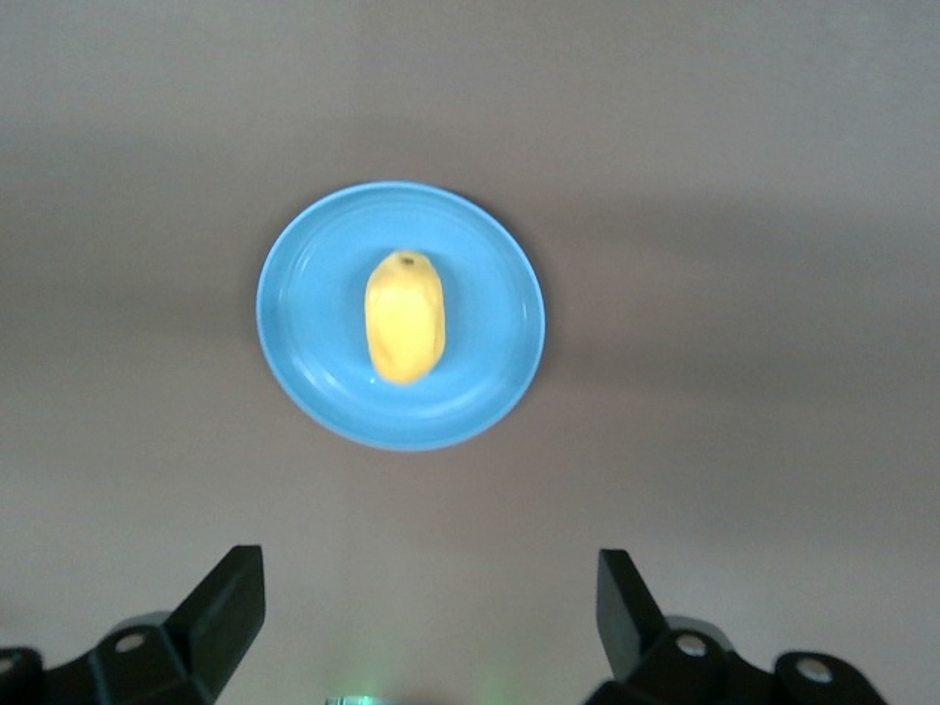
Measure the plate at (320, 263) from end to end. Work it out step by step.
True span ≈ 19.7 cm
Edge pixels: (257, 316), (544, 316)
Apparent span = 544 - 257 = 287 px
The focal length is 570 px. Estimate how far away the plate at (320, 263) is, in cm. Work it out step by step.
Distance from the camera = focal length * true span / apparent span = 570 * 19.7 / 287 = 39.1 cm
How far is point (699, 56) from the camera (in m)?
0.336
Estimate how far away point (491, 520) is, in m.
0.489
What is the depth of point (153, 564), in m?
0.527
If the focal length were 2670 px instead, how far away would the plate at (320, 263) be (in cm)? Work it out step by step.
Distance from the camera = focal length * true span / apparent span = 2670 * 19.7 / 287 = 183.3 cm
